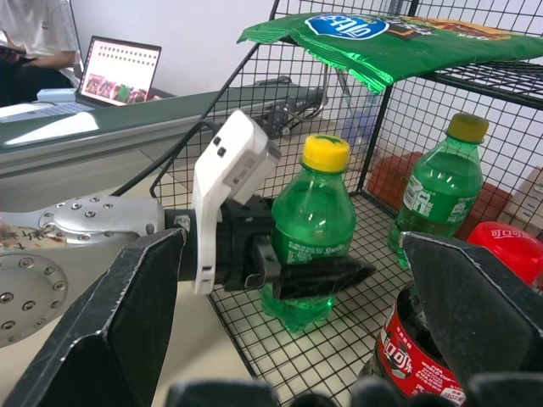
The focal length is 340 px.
proximity winner the spot at pixel (463, 365) vs the laptop at (124, 73): the spot at pixel (463, 365)
est. distance the laptop at (124, 73) to the spot at pixel (296, 295): 97.9cm
the spot at pixel (296, 295) distance from viewpoint: 22.5cm
depth difference (the spot at pixel (369, 229) farther than the spot at pixel (260, 339)): 13.1cm
